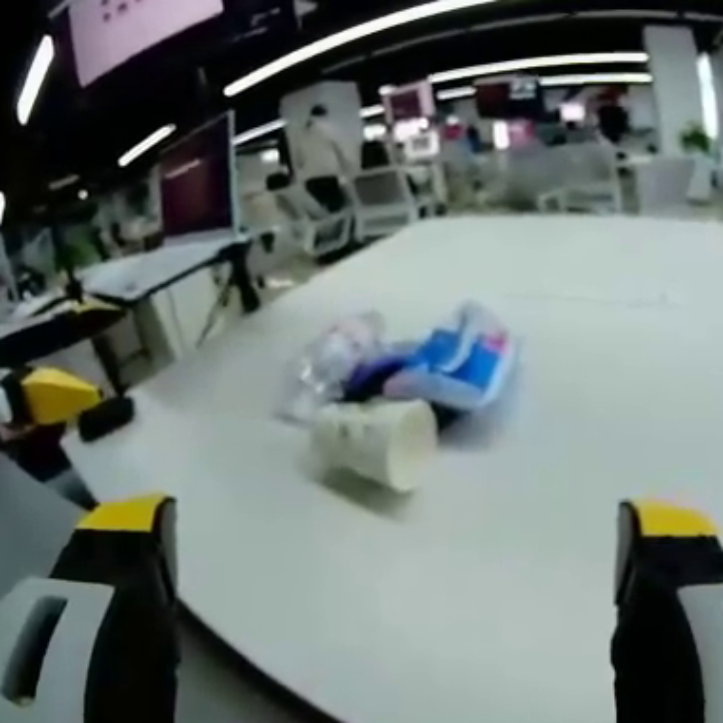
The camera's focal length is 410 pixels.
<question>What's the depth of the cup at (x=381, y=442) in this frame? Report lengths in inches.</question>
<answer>around 10.9 in</answer>
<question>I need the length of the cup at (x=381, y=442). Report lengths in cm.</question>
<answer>around 10.1 cm</answer>
